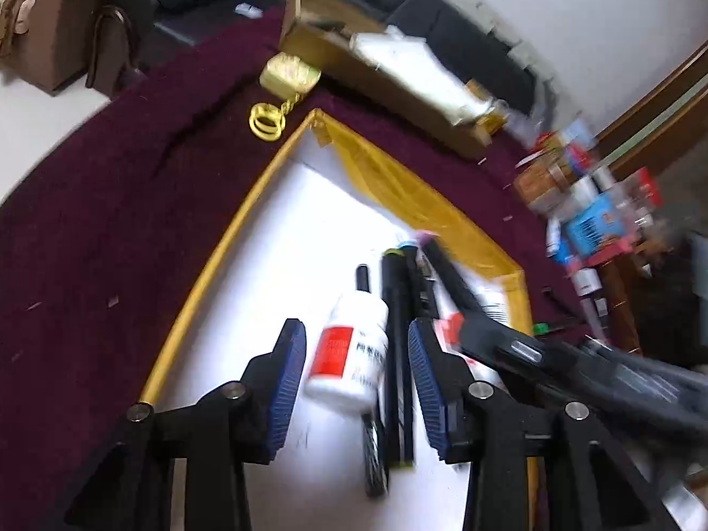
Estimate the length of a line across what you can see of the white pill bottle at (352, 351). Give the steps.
Actual span ≈ 3.2 cm
Edges: (318, 340), (384, 361)
Span in the image = √((384 - 318)² + (361 - 340)²) = 69 px
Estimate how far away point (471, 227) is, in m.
0.253
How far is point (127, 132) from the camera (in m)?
0.149
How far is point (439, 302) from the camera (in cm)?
23.1
